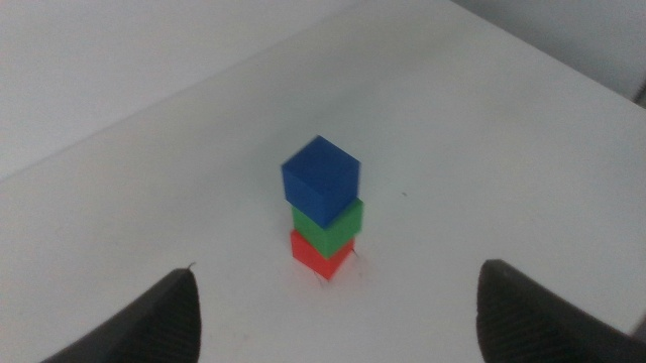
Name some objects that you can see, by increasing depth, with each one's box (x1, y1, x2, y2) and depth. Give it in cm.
- blue cube: [282, 136, 360, 228]; 38.9 cm
- green cube: [292, 199, 363, 259]; 43.2 cm
- red cube: [291, 230, 354, 280]; 47.8 cm

